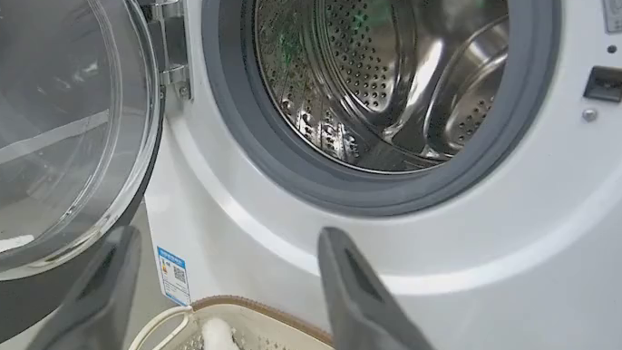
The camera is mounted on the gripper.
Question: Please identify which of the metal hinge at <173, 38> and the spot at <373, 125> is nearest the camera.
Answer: The metal hinge at <173, 38>

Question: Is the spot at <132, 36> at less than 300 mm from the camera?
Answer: Nope

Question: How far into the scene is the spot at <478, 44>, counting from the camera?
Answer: Approx. 718 mm

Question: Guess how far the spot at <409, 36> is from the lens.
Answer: Approx. 765 mm

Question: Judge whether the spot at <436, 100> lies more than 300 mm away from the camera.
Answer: Yep

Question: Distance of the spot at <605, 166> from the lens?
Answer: Approx. 352 mm

